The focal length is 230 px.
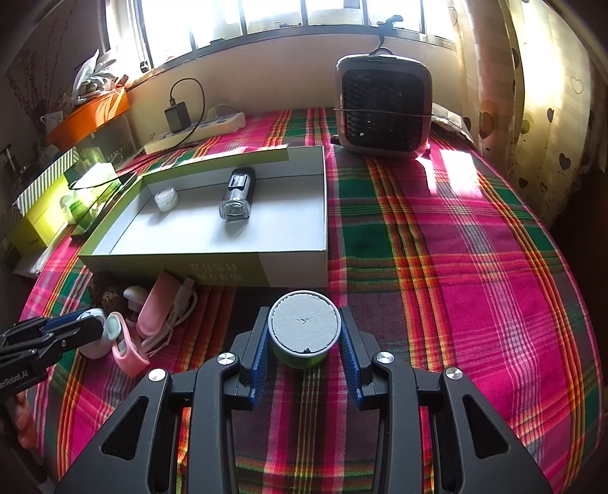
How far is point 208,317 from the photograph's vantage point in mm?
147

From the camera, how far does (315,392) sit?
0.109 meters

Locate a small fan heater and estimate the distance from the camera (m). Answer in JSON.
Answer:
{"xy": [384, 106], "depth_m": 0.212}

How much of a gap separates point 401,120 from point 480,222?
0.141 metres

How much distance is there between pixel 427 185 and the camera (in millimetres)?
224

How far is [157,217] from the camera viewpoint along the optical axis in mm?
233

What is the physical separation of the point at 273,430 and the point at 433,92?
2.149 feet

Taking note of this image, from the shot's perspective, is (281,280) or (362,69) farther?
(362,69)

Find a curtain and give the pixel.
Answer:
(539,113)

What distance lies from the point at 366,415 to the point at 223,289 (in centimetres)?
12.4

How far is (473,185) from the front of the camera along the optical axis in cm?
22.1

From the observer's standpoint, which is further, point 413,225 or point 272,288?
point 413,225

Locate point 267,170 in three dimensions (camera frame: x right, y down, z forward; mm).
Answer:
(-38, -93, 243)

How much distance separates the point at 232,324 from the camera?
14.2 cm

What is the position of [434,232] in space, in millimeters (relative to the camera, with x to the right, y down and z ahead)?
(112, -19, 175)

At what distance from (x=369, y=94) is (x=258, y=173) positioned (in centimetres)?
15.6

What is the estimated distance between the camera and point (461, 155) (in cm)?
27.8

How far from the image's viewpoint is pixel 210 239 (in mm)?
195

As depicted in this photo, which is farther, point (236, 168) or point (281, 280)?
point (236, 168)

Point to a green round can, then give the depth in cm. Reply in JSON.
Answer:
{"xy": [304, 326], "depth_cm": 10.3}
